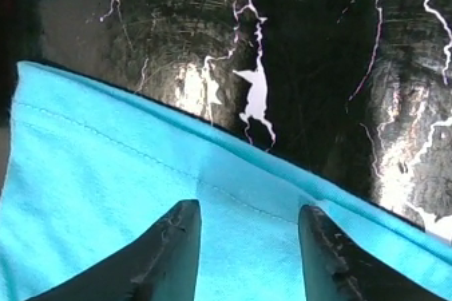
Operator: Determine whether the gripper is lined up with the cloth at 103,157 to a tolerance of 18 millimeters.
Robot: No
